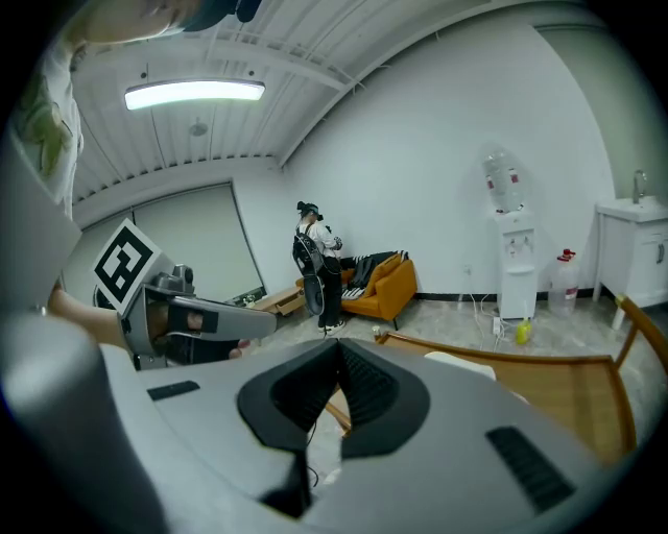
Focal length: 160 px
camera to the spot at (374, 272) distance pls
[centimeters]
142.7 centimeters
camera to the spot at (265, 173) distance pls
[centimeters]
256.5 centimeters
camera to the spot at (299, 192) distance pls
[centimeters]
278.4 centimeters
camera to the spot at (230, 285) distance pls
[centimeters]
227.5 centimeters
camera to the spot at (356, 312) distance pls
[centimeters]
165.7 centimeters
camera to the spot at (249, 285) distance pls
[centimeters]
249.6 centimeters
